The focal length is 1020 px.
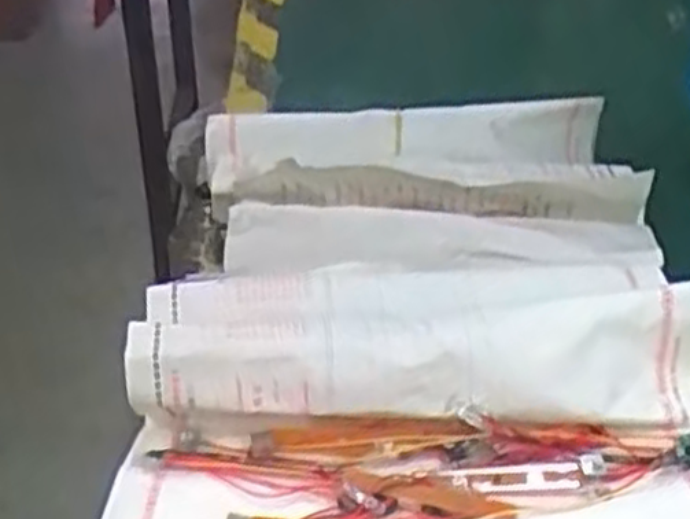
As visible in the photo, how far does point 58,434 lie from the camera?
6.725 ft

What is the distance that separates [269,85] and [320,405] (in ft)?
1.885

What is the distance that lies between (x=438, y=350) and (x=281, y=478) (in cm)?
9.8

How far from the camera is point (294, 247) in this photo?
621mm

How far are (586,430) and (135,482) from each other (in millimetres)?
222

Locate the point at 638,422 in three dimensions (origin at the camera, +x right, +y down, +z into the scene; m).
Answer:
(0.146, 0.081, 0.508)

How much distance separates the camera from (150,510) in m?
0.447

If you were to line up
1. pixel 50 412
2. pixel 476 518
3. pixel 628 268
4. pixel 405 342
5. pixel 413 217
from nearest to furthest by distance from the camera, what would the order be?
pixel 476 518, pixel 405 342, pixel 628 268, pixel 413 217, pixel 50 412

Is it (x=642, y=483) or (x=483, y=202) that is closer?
(x=642, y=483)

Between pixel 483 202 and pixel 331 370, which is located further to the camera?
pixel 483 202

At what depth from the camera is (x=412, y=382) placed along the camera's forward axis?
50.0 centimetres

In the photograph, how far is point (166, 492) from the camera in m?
0.461

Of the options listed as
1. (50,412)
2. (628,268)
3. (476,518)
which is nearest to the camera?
(476,518)

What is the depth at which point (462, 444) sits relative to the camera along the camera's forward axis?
1.638ft

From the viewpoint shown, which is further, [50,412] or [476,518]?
[50,412]

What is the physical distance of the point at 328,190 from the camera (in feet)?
2.260

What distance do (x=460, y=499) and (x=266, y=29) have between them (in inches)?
31.43

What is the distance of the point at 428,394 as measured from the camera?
0.501 m

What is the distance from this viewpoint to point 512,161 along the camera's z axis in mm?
729

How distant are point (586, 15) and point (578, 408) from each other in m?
0.915

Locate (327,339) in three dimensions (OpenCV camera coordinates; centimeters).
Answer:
(-0.9, 4.0, 50.6)

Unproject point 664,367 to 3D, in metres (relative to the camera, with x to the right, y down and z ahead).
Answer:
(0.159, 0.054, 0.511)

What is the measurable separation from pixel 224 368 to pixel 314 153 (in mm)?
267
